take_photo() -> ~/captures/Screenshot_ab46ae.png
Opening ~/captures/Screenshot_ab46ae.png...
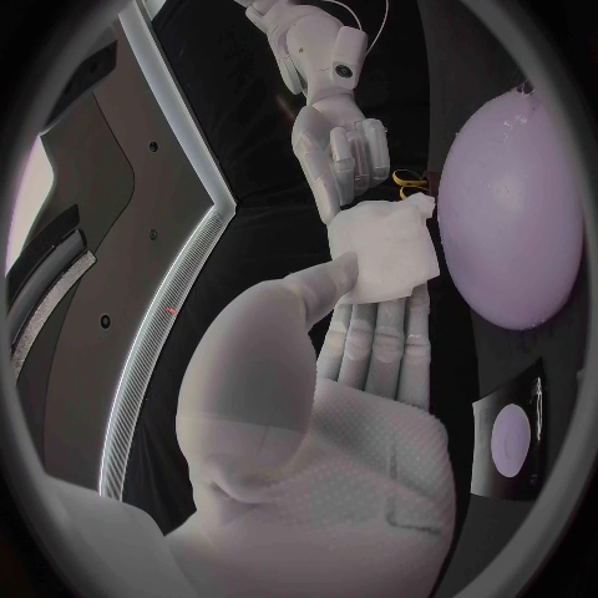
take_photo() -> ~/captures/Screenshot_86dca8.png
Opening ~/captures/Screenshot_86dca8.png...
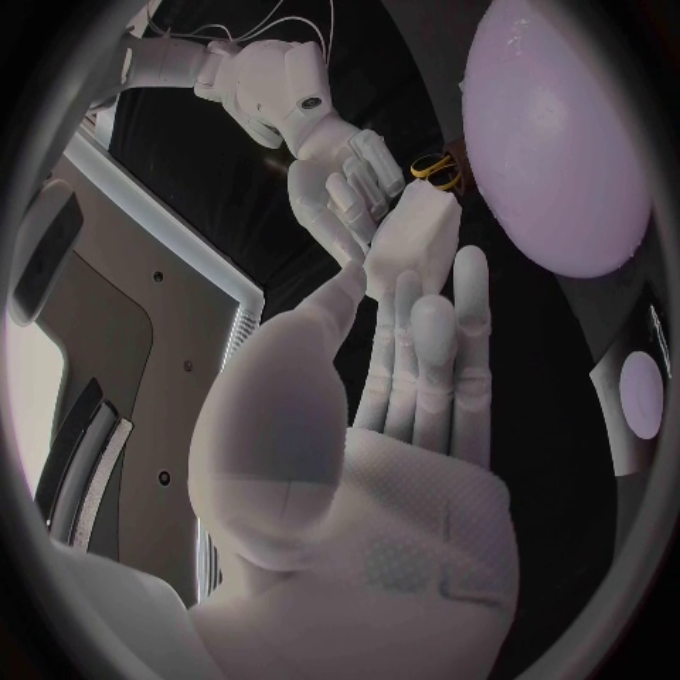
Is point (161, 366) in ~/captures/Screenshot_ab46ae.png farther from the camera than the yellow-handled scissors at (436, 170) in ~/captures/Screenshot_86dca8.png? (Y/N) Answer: Y.
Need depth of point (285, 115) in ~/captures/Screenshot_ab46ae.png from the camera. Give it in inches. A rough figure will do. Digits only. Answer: 29
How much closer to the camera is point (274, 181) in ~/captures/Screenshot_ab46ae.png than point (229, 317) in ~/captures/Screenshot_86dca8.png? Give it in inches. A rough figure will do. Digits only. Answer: 7
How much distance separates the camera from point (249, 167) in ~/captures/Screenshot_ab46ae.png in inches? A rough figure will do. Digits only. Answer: 44
